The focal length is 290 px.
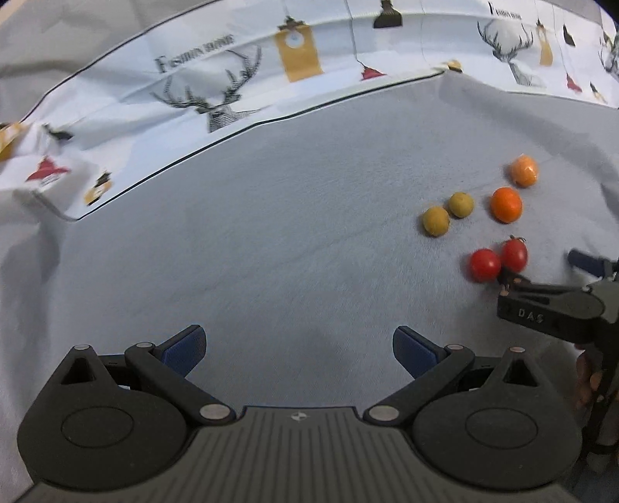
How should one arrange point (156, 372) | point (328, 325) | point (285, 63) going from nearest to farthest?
point (156, 372), point (328, 325), point (285, 63)

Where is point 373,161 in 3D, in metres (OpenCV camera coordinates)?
(0.083, -0.112, 0.313)

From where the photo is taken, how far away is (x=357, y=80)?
0.392 m

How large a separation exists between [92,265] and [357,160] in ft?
1.181

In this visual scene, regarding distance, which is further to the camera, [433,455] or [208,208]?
[208,208]

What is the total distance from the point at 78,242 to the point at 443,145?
51.8cm

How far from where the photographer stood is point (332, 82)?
398 mm

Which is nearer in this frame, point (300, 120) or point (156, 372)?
point (156, 372)

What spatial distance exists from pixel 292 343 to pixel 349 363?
0.050 metres

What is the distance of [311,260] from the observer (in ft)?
0.876

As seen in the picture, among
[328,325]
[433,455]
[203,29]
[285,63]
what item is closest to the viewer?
[433,455]

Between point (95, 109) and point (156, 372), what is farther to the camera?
point (95, 109)

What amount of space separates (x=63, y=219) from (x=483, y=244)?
0.562m

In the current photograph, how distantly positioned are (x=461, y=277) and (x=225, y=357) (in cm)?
22.3

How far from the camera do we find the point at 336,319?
0.237 m

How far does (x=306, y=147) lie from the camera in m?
0.337

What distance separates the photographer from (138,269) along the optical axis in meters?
0.291

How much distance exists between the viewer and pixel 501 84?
0.382 meters

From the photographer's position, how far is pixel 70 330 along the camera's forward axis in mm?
258

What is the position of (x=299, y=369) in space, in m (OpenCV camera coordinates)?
(-0.002, 0.089, 0.221)

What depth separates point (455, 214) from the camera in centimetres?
26.3

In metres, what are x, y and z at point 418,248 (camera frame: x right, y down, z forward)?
(0.111, -0.009, 0.256)

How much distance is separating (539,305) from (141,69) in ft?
1.872
